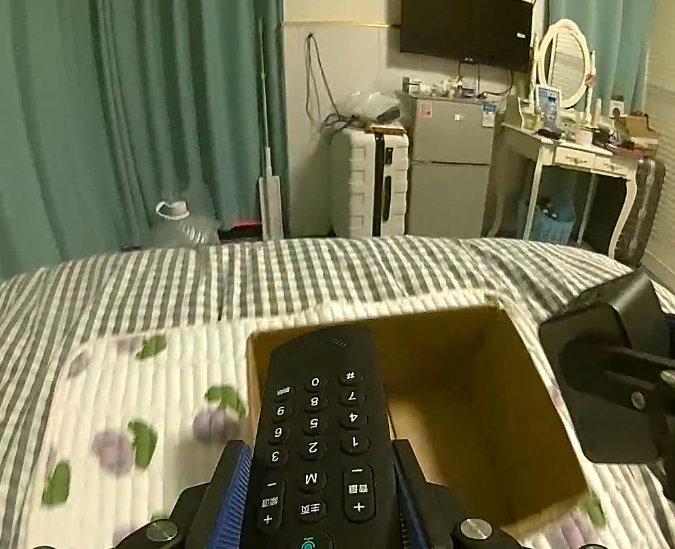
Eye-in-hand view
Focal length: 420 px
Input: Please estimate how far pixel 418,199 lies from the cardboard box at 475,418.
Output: Taking depth into account, pixel 418,199 and the cardboard box at 475,418 are 1621 mm apart.
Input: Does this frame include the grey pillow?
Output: no
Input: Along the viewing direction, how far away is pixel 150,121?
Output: From the viewpoint of this photo, pixel 150,121 is 1951 mm away.
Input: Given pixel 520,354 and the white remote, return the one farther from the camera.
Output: I can't see the white remote here.
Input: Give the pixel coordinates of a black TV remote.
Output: 315,533
